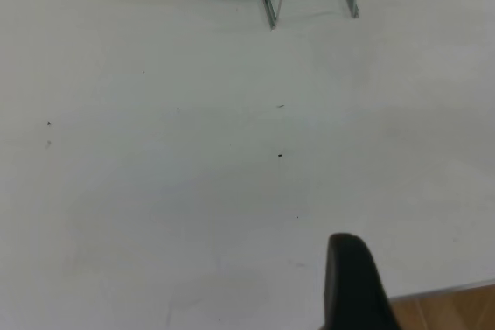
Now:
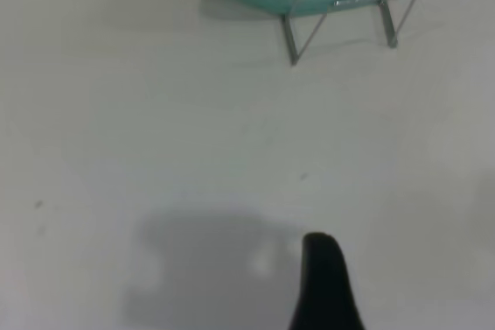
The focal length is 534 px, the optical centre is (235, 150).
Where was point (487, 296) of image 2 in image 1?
[449, 204]
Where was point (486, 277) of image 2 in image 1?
[447, 188]
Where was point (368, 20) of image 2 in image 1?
[334, 0]
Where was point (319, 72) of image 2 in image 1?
[294, 34]
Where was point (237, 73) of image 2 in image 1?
[225, 34]
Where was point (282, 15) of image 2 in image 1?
out of view
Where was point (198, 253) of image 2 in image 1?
[183, 165]
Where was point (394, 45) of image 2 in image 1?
[356, 16]
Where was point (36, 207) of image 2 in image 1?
[42, 127]
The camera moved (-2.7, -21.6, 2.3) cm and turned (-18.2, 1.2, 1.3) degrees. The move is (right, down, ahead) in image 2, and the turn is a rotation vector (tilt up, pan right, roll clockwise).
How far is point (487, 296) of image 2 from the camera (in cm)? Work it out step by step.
Same point in image 1: (449, 204)
Lens distortion: small
Corrected for the turn = (449, 204) rotated by (18.2, -1.2, -1.3) degrees = (439, 28)
Disparity in y = 28 - 296 = -268 px
Pixels from centre = 28 - 150 = -122 px
Depth = (focal length * move down - pixels from centre * move ahead) / disparity = (534 * (-21.6) - (-122) * 2.3) / (-268) = (-11534.4 - (-280.6)) / (-268) = -11253.8 / (-268) = 42.0 cm
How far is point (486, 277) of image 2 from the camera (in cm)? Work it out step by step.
Same point in image 1: (447, 188)
Lens distortion: small
Corrected for the turn = (447, 188) rotated by (18.2, -1.2, -1.3) degrees = (439, 11)
Disparity in y = 11 - 277 = -266 px
Pixels from centre = 11 - 150 = -139 px
Depth = (focal length * move down - pixels from centre * move ahead) / disparity = (534 * (-21.6) - (-139) * 2.3) / (-266) = (-11534.4 - (-319.7)) / (-266) = -11214.7 / (-266) = 42.2 cm
